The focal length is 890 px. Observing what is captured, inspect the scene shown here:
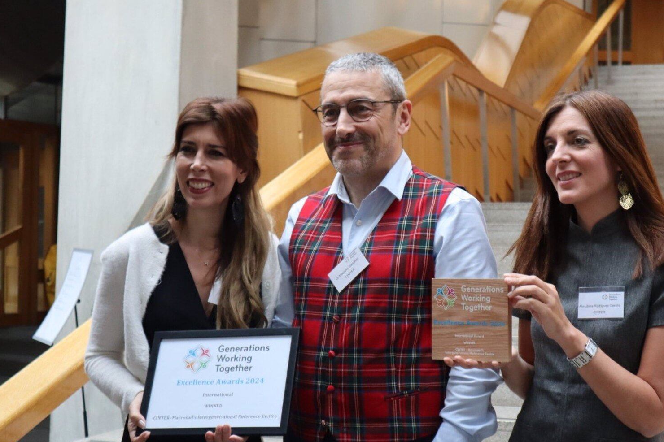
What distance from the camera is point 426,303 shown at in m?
1.96

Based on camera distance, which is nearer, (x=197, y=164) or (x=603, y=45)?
(x=197, y=164)

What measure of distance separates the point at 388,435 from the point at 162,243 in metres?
0.70

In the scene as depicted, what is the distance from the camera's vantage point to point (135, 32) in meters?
5.46

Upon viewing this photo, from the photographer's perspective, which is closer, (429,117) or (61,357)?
(61,357)

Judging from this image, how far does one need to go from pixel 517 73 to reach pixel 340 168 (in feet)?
27.6

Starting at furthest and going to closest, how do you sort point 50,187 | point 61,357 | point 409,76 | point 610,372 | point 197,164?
1. point 50,187
2. point 409,76
3. point 61,357
4. point 197,164
5. point 610,372

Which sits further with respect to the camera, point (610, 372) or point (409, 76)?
point (409, 76)

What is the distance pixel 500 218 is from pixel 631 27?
39.9 ft

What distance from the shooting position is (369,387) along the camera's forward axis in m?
1.95

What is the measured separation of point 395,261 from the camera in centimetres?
198

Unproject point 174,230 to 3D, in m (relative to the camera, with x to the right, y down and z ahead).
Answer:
(-0.38, 0.02, 2.19)

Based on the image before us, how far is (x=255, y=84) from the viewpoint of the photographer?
622cm

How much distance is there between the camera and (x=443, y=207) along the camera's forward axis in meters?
2.01

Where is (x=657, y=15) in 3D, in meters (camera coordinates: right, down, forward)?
(6.32, -4.01, 17.08)

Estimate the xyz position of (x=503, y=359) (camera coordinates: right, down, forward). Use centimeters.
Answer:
(33, 27, 169)

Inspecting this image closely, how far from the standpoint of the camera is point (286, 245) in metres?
2.22

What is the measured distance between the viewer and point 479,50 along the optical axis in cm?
1017

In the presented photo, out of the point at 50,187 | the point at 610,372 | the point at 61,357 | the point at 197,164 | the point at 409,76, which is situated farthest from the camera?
the point at 50,187

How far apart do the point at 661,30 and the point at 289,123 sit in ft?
43.0

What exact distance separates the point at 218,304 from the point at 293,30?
768 cm

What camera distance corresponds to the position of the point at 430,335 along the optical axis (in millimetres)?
1973

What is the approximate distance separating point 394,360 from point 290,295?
13.8 inches
